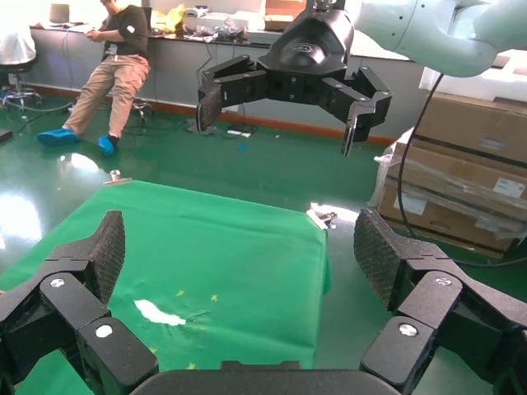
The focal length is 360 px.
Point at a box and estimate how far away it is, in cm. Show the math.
Position in the image: (501, 135)
Opposite edges: (489, 166), (507, 103)
Size in the image = sqrt((507 - 489)^2 + (166 - 103)^2) = 66 px
True size: about 29.5 cm
Depth = focal length * true size / size in the image = 360 * 29.5 / 66 = 160.9 cm
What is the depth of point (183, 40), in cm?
299.5
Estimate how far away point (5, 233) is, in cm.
196.6
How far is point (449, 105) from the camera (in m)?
1.690
